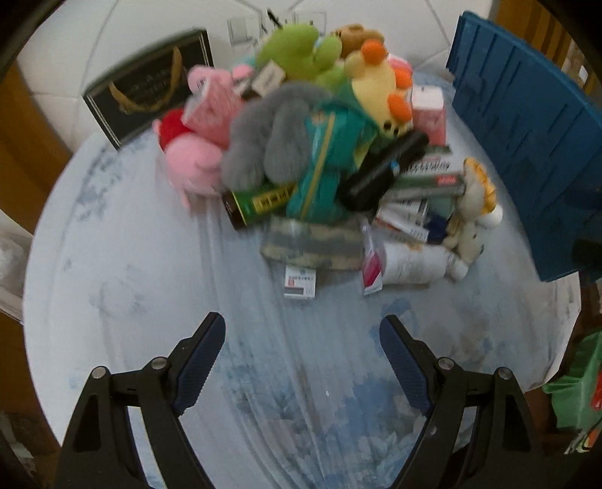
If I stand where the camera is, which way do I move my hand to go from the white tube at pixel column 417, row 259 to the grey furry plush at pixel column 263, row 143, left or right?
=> left
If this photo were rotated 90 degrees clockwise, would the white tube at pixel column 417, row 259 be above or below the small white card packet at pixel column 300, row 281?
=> below
